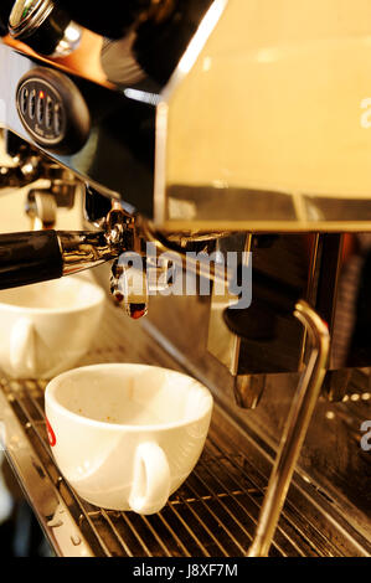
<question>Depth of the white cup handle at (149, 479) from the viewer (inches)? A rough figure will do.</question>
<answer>About 24 inches.</answer>
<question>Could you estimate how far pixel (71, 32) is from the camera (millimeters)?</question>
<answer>553 millimeters from the camera.</answer>
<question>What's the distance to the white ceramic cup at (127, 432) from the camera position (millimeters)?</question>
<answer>About 607 millimeters from the camera.</answer>
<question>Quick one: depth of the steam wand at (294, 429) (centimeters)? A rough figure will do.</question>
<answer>54 centimeters.</answer>
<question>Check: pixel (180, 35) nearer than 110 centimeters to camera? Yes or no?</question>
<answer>Yes.</answer>
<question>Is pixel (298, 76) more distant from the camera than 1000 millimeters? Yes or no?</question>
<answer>No.</answer>
